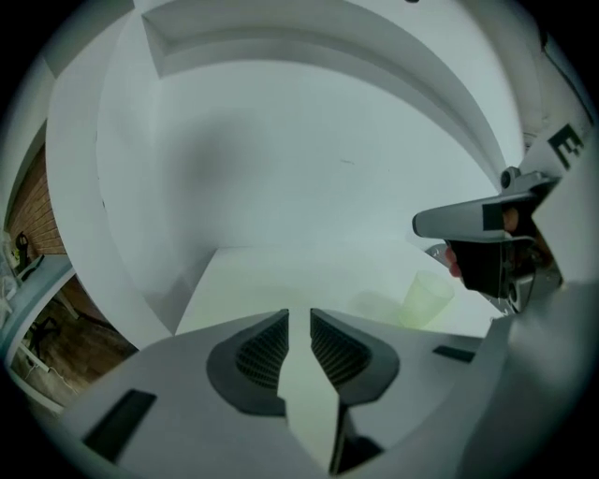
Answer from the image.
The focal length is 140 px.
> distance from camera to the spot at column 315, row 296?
0.292 metres, roughly.
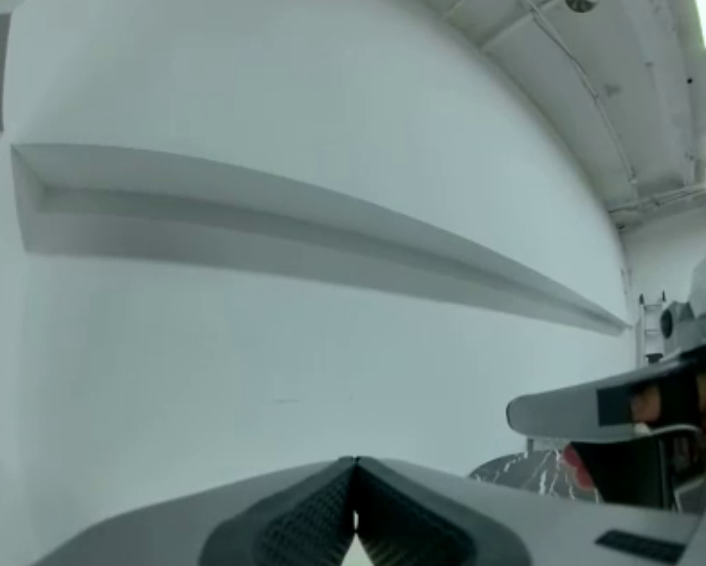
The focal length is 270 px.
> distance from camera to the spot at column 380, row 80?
0.747 metres, roughly.
